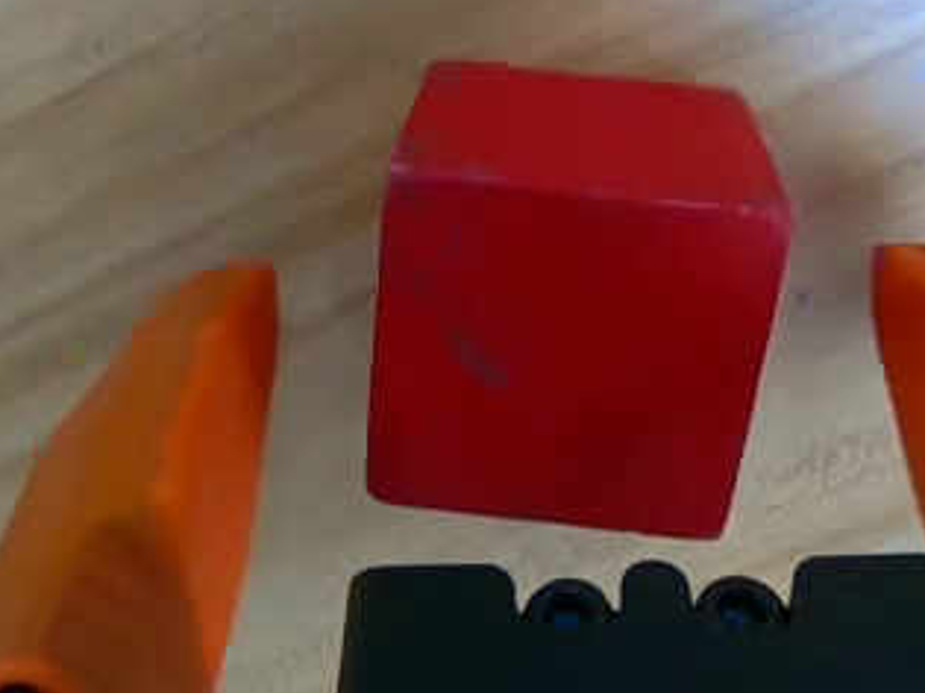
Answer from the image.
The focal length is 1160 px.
The true width of the red cube at (x=574, y=295) is 3.9 cm.
